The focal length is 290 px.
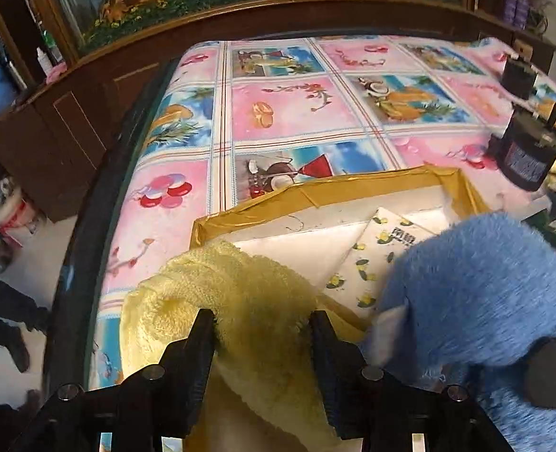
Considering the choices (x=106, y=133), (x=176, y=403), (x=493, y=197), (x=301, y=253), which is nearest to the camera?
(x=176, y=403)

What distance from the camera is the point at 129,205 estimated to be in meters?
0.231

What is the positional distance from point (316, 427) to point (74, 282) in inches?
8.32

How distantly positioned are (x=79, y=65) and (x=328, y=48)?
1066 millimetres

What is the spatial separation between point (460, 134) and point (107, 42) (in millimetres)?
1271

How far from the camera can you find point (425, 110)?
0.937 feet

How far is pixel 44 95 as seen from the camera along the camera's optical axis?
842 mm

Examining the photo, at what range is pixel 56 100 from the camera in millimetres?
895

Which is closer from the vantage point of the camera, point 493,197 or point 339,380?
point 339,380

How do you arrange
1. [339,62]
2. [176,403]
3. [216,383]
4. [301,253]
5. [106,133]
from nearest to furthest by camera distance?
[176,403], [216,383], [301,253], [339,62], [106,133]

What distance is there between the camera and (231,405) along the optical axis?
0.432 ft

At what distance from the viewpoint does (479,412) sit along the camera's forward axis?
5.2 centimetres

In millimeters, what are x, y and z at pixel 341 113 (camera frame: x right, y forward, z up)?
(67, 287, 118)

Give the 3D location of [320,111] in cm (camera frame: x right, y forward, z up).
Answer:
(4.5, 29.3, 12.1)

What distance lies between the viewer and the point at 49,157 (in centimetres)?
102.8

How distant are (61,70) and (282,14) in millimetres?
928

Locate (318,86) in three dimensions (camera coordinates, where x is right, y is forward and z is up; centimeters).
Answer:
(5.1, 33.0, 17.2)

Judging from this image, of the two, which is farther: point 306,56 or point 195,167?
point 306,56

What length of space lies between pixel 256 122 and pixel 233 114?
3.2 cm

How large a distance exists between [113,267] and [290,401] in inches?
6.56

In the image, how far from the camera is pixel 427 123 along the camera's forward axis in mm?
269

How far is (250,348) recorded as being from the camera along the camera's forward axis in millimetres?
104

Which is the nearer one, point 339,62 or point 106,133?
point 339,62
